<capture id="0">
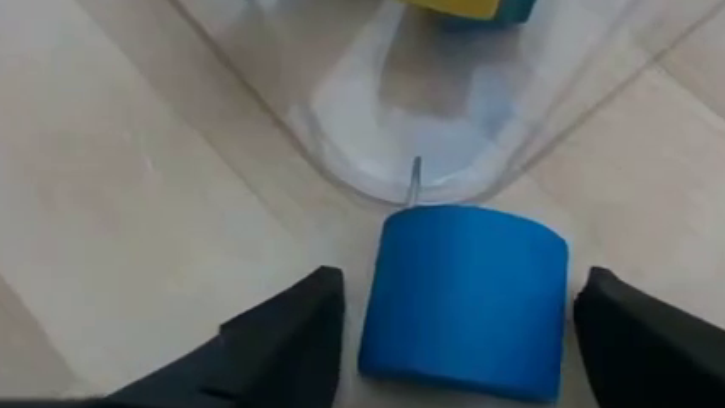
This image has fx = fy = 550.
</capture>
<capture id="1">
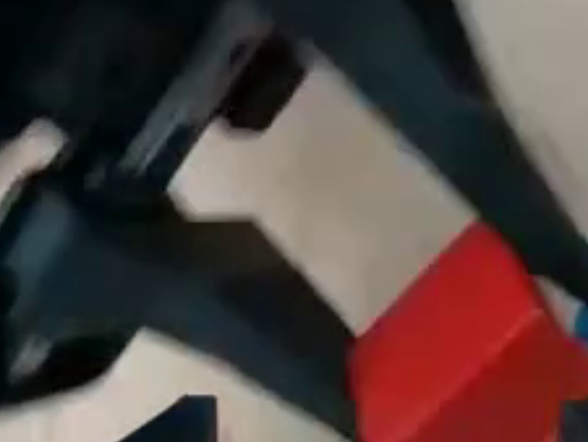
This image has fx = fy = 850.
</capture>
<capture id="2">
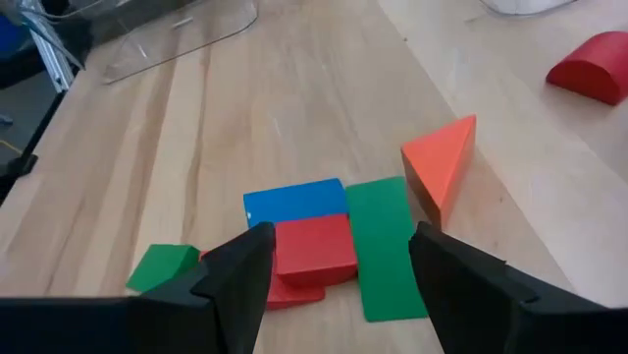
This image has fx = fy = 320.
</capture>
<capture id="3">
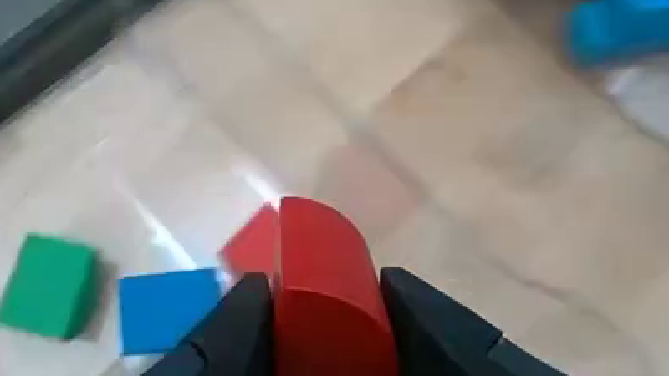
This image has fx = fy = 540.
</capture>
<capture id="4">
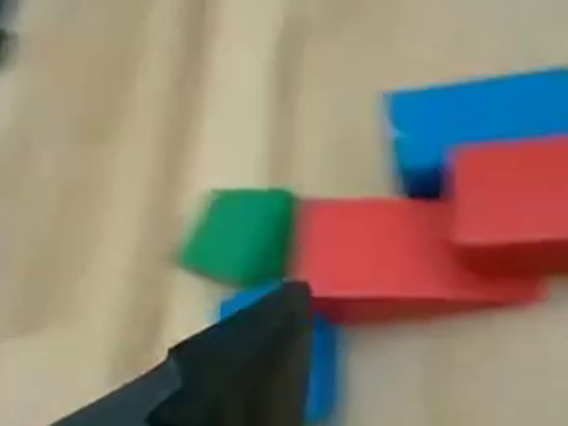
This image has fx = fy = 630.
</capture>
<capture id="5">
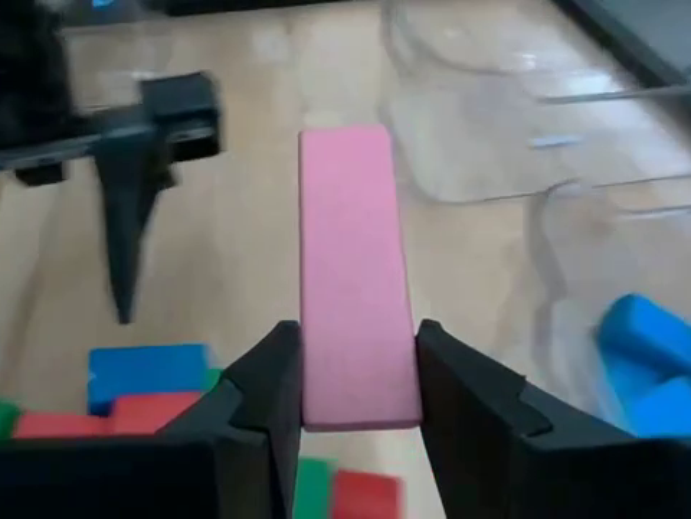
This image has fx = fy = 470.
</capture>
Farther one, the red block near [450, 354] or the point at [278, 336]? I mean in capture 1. The point at [278, 336]
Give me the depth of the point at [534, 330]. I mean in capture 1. About 4.7 in
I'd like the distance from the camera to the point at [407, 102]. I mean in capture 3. About 10.3 in
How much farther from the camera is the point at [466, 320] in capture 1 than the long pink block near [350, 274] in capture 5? 0.9 in
